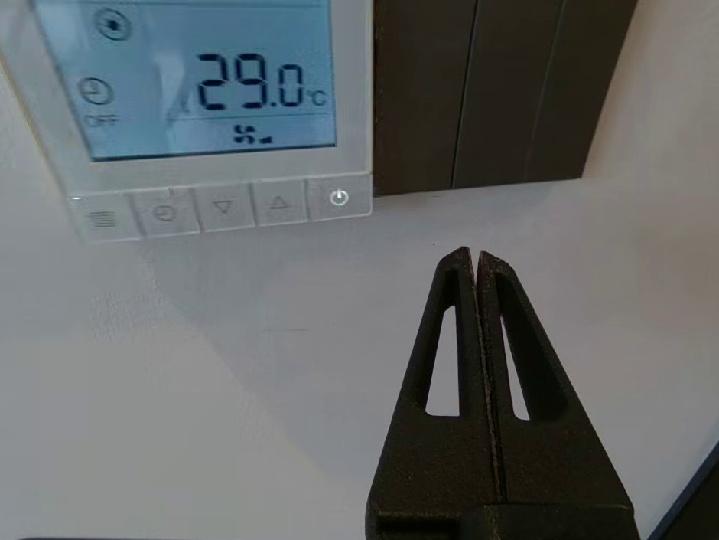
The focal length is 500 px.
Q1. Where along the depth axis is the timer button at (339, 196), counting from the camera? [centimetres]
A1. about 16.3 cm

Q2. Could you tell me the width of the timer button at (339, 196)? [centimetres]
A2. about 1.4 cm

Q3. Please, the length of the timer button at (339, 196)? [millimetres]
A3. about 21 mm

